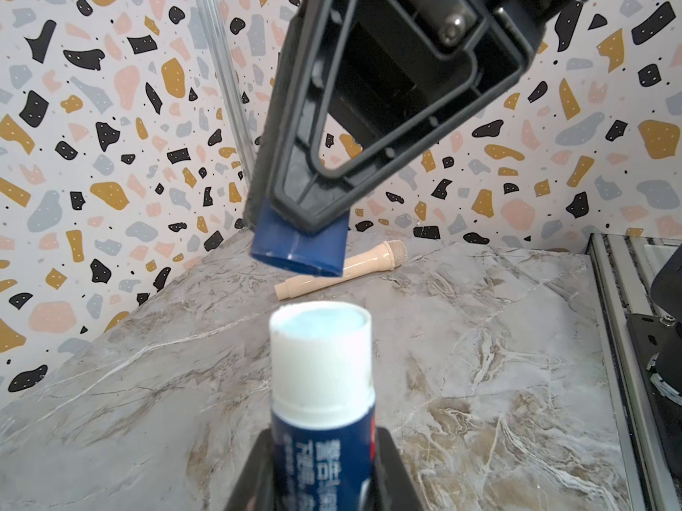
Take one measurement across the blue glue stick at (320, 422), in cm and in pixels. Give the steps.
True size ≈ 2.3 cm
Opposite edges: (271, 423), (374, 421)
Apparent size = sqrt((374 - 271)^2 + (423 - 421)^2) = 103 px
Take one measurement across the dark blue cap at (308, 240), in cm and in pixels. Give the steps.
True size ≈ 2.5 cm
Opposite edges: (255, 234), (345, 245)
Apparent size = sqrt((345 - 255)^2 + (245 - 234)^2) = 91 px
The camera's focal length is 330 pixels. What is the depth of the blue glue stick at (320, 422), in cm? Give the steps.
Distance from the camera = focal length * true size / apparent size = 330 * 2.3 / 103 = 7.4 cm
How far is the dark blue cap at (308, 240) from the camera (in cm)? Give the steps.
Distance from the camera = focal length * true size / apparent size = 330 * 2.5 / 91 = 9.1 cm
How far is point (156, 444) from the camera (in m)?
0.376
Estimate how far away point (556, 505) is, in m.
0.276
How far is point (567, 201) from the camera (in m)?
0.579
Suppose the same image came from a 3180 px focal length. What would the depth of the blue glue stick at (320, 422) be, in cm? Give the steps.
Distance from the camera = focal length * true size / apparent size = 3180 * 2.3 / 103 = 71.0 cm
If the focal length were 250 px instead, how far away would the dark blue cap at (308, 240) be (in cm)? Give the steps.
Distance from the camera = focal length * true size / apparent size = 250 * 2.5 / 91 = 6.9 cm
